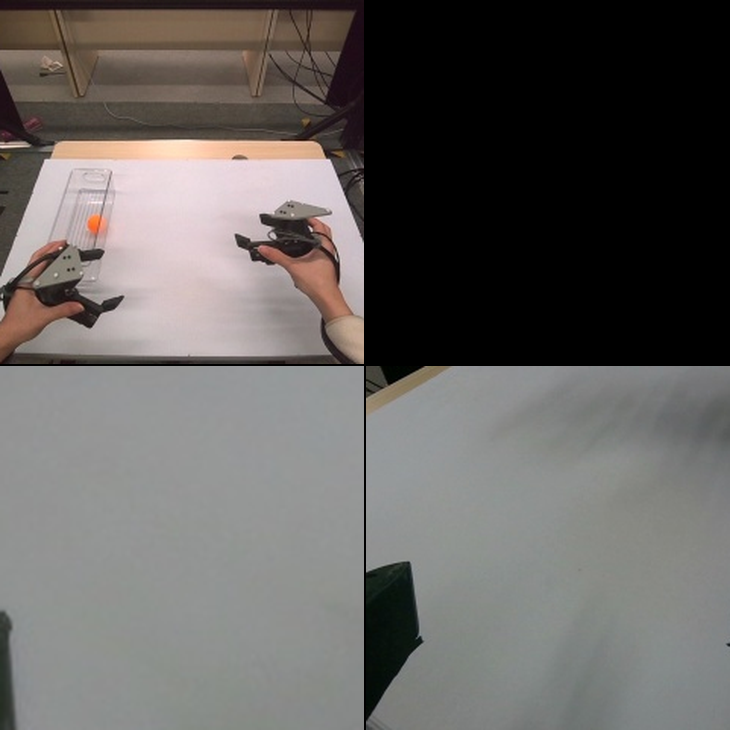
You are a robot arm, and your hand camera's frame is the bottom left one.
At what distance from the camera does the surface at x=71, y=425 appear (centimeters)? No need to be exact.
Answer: 34 centimeters.
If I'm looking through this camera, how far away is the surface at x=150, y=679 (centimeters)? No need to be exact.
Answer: 23 centimeters.
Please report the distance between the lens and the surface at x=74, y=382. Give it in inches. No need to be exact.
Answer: 15 inches.
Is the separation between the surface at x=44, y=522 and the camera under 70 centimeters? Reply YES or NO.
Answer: YES.
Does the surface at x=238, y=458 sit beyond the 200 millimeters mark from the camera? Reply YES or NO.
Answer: YES.
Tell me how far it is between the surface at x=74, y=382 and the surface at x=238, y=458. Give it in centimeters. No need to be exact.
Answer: 11 centimeters.
